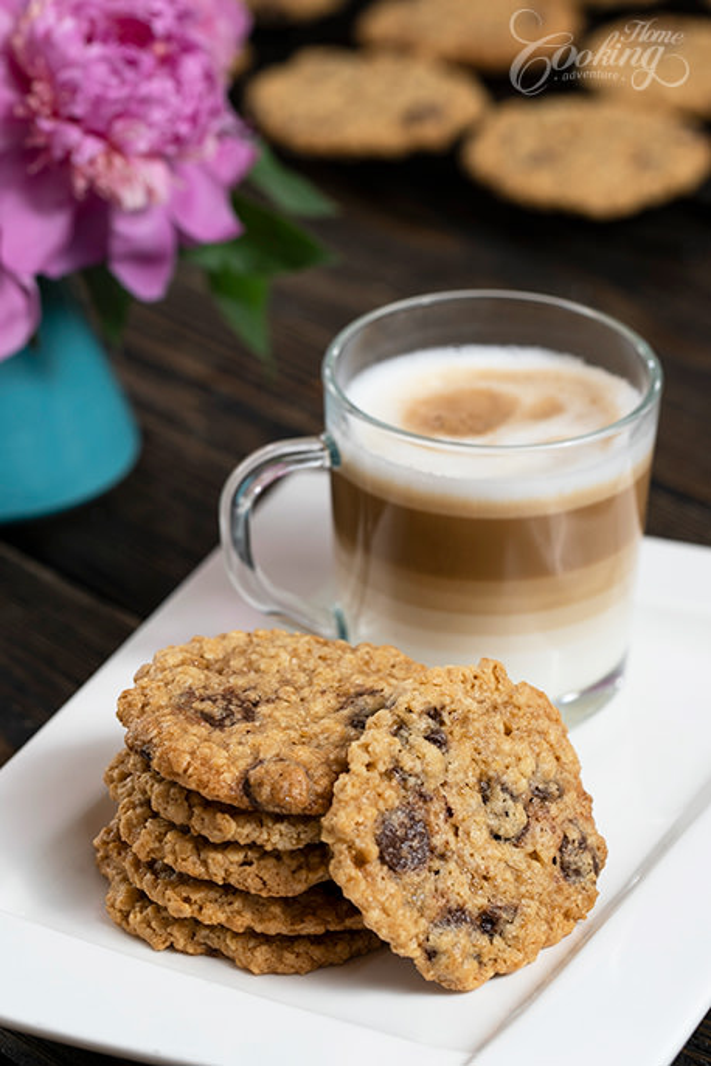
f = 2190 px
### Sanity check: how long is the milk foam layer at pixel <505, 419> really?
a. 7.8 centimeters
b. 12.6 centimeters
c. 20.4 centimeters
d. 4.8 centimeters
a.

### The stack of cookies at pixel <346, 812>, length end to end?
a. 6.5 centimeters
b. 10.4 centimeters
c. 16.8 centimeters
b.

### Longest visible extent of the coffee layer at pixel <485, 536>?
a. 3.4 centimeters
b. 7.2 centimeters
b.

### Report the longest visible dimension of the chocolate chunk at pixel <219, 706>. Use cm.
1.7 centimeters

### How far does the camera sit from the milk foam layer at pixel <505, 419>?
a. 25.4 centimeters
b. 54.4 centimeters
b.

